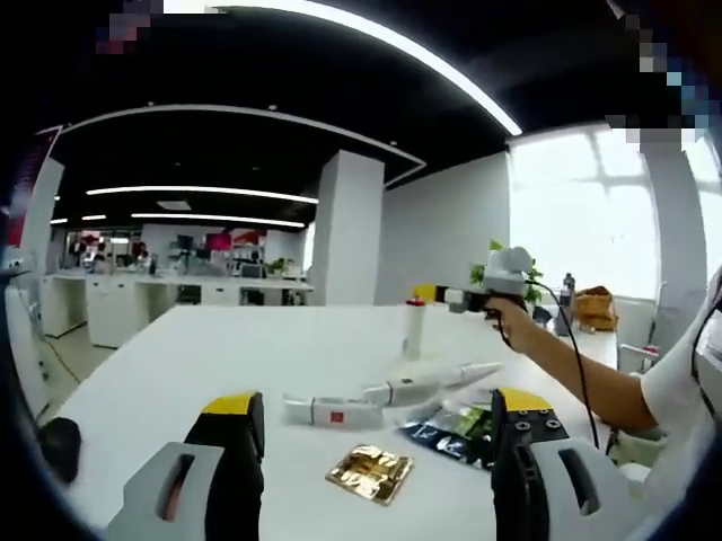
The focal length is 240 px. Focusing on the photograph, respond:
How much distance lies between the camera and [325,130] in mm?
2540

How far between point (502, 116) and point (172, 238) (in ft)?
19.435

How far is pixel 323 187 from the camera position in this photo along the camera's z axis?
330.0 centimetres

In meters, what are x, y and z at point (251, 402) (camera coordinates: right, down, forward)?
(-0.055, 0.054, 0.089)

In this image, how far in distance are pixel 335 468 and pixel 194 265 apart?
16.407 ft

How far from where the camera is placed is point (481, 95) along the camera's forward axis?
1410mm

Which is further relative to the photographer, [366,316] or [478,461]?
[366,316]

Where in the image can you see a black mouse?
(54, 434)

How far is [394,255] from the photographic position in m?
4.102

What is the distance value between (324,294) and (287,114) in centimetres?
225.3

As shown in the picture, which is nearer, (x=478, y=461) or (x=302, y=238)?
(x=478, y=461)

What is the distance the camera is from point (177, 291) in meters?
2.414

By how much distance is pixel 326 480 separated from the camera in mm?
158

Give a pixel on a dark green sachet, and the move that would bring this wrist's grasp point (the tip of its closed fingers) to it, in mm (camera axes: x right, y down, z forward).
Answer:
(448, 419), offset (101, 125, 138)

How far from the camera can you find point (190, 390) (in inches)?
9.89

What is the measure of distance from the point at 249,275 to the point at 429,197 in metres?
3.375

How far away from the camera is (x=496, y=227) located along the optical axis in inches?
95.21

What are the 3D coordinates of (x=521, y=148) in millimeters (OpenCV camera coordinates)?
(1727, -1573, 2027)

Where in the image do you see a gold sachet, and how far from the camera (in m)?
(369, 472), 0.172 m
